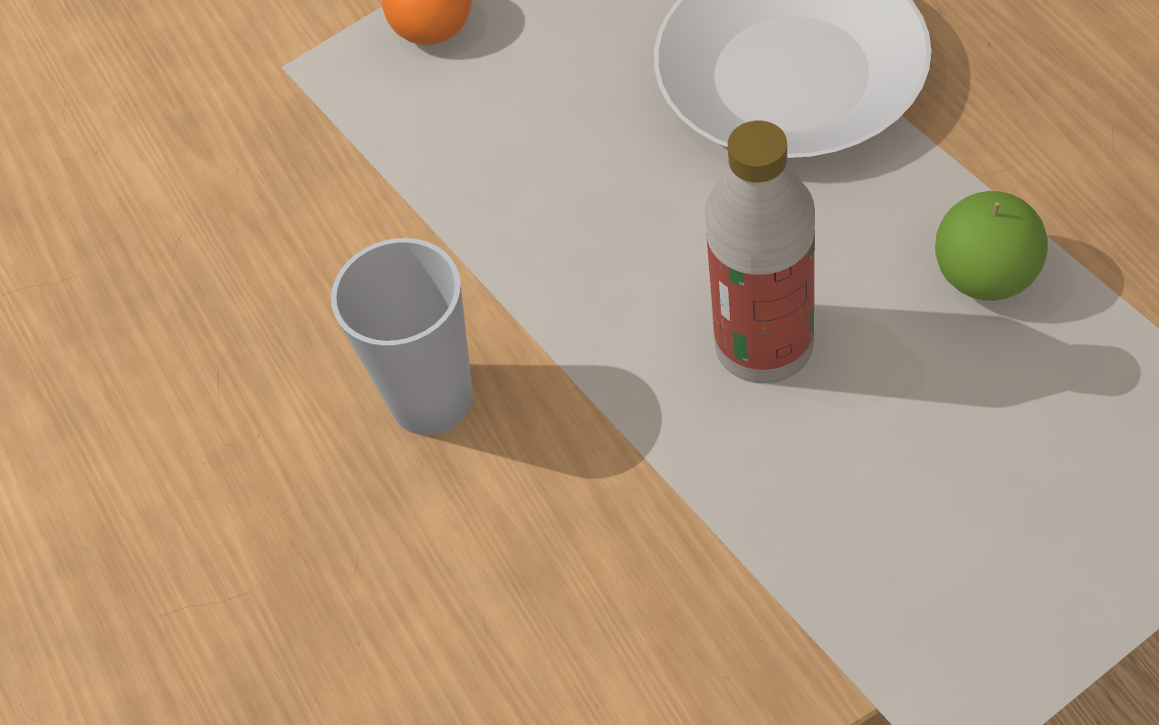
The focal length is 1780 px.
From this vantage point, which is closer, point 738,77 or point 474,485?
point 474,485

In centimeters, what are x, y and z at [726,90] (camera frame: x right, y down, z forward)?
(9.6, -17.7, 115.5)

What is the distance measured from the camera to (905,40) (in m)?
1.144

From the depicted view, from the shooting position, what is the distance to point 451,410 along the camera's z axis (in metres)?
1.023

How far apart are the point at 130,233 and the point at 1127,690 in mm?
1096

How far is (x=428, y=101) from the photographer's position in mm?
1182

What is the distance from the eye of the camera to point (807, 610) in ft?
3.129

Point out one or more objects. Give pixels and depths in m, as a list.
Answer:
- bottle (761, 258): 0.932 m

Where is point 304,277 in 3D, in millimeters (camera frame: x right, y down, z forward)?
(-172, -53, 1113)

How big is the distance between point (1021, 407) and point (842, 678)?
195mm

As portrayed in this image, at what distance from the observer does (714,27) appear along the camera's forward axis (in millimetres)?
1178

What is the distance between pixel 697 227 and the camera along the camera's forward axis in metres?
1.101

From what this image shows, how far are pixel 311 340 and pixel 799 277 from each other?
1.022 ft

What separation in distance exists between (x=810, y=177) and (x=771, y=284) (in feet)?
0.600

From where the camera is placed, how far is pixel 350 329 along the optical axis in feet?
3.117

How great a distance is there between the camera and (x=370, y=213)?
1.136 meters

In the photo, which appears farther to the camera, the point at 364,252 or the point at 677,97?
the point at 677,97

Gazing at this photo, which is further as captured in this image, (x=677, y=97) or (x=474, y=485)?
(x=677, y=97)
